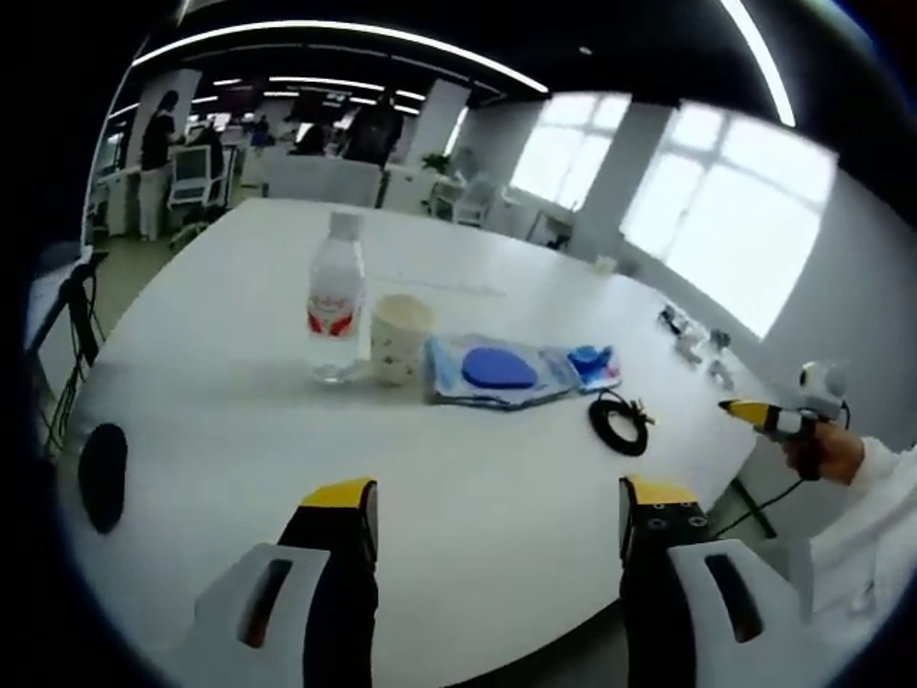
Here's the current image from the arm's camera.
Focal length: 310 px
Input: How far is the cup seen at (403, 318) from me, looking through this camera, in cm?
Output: Somewhere near 30.6 centimeters.
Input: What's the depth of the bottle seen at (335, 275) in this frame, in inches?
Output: About 9.0 inches.
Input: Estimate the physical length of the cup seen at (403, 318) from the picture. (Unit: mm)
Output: Around 100 millimeters long.
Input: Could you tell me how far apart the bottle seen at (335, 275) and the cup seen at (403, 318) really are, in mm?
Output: About 92 millimeters apart.
